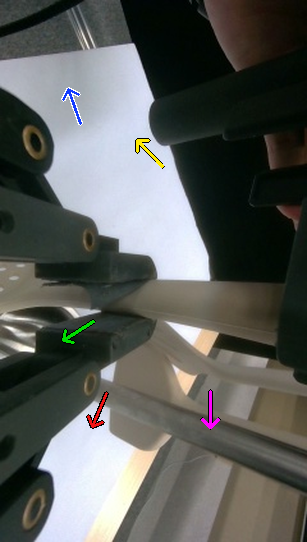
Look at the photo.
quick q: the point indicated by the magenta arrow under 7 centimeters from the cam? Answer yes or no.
No.
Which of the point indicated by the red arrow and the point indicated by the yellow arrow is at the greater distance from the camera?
The point indicated by the yellow arrow.
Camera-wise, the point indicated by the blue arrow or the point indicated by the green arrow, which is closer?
The point indicated by the green arrow.
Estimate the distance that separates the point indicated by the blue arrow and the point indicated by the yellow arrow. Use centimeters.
12.0 centimeters.
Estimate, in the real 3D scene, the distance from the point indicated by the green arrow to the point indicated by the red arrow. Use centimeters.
33.4 centimeters.
